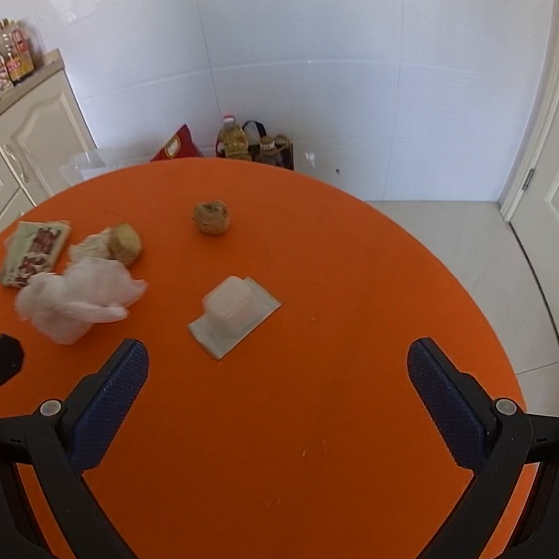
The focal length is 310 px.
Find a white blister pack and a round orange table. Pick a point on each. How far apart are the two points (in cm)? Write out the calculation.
White blister pack: pixel (234, 315), depth: about 16.0 cm
Round orange table: pixel (334, 424), depth: about 12.8 cm
Gap across the image: about 6.8 cm
Depth gap = 16.0 - 12.8 = 3.2 cm
Straight-line distance = sqrt(gap across the image^2 + depth gap^2) = sqrt(6.8^2 + 3.2^2) = 7.5 cm
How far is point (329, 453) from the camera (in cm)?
11.9
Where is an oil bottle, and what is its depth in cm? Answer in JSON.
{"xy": [232, 139], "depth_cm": 92.1}
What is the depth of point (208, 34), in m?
0.724
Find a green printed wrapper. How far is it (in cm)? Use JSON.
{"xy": [35, 253], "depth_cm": 20.8}
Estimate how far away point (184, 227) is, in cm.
22.0
